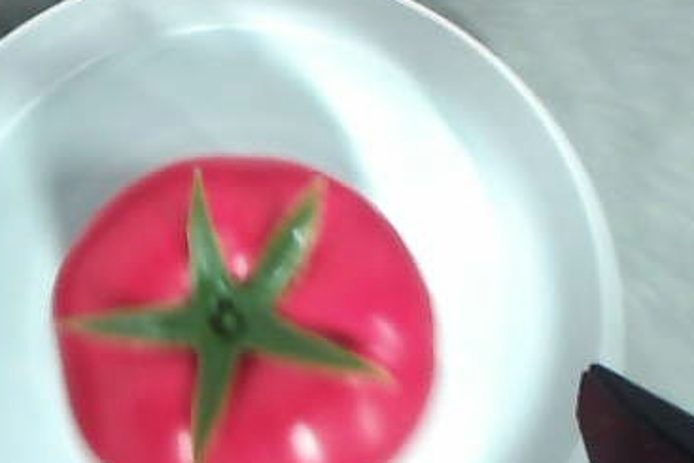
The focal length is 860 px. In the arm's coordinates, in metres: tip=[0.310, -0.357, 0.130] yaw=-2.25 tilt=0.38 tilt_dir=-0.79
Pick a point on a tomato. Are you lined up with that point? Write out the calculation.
Tomato: pixel (244, 308)
Going straight down, the gripper lands at: (263, 349)
Gap right in the image: about -0.003 m
Gap up in the image: about 0.008 m
Image right, in the arm's axes = (cos(yaw), sin(yaw)) = (cos(-2.25), sin(-2.25)) = (-0.628, -0.778)
Image up, in the arm's axes = (-sin(yaw), cos(yaw)) = (0.778, -0.628)
Move = gap right * image right + gap up * image up = -0.003 * (-0.628, -0.778) + 0.008 * (0.778, -0.628) = (0.008, -0.003) m
New position = tip + move = (0.310, -0.357) + (0.008, -0.003) = (0.318, -0.360) m
Distance to move = sqrt(0.008^2 + (-0.003)^2) = 0.009 m
Lined up (within 0.02 m)? 0.009 < 0.02, so yes
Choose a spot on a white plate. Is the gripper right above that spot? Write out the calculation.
White plate: pixel (320, 68)
Going straight down, the gripper lands at: (263, 349)
Gap right in the image: about 0.017 m
Gap up in the image: about 0.061 m
Image right, in the arm's axes = (cos(yaw), sin(yaw)) = (cos(-2.25), sin(-2.25)) = (-0.628, -0.778)
Image up, in the arm's axes = (-sin(yaw), cos(yaw)) = (0.778, -0.628)
Move = gap right * image right + gap up * image up = 0.017 * (-0.628, -0.778) + 0.061 * (0.778, -0.628) = (0.037, -0.052) m
New position = tip + move = (0.310, -0.357) + (0.037, -0.052) = (0.347, -0.409) m
Distance to move = sqrt(0.037^2 + (-0.052)^2) = 0.064 m
Lined up (within 0.02 m)? 0.064 >= 0.02, so no
